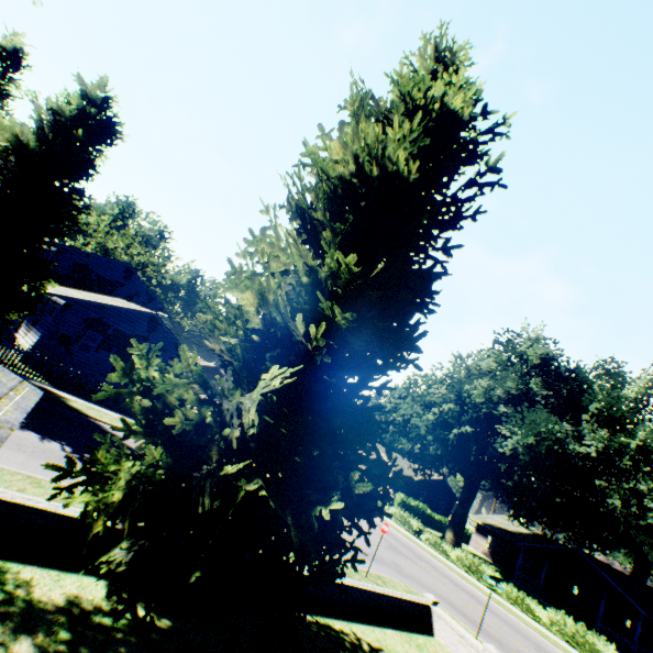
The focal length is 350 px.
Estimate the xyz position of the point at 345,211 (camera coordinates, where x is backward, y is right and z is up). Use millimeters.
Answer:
(-9304, 497, 3012)

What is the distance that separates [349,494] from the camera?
5.85m

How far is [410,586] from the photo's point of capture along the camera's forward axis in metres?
16.9

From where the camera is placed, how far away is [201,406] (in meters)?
6.40

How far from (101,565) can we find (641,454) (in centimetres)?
3602

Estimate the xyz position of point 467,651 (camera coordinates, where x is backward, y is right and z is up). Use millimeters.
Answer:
(-11740, 4738, -10921)

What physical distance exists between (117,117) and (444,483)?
57.1m

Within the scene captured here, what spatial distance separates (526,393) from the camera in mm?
36930

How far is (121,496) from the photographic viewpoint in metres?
5.92

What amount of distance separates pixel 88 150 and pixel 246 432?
20440 mm

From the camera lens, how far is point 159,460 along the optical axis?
19.4 feet

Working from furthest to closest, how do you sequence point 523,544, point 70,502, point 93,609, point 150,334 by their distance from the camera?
point 523,544, point 150,334, point 93,609, point 70,502

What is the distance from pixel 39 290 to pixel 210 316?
697 inches

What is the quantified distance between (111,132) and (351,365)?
21.3 meters

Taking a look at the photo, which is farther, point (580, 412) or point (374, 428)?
point (580, 412)

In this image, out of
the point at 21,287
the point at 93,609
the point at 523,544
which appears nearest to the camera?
the point at 93,609

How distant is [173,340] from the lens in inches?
1102

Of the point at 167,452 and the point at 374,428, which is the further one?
the point at 374,428

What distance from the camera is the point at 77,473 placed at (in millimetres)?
6460

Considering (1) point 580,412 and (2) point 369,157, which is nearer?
(2) point 369,157

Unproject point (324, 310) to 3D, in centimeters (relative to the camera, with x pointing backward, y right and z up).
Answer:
(-772, -4, 35)

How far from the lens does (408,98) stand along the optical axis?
9162 mm

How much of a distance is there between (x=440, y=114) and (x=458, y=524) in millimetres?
37004
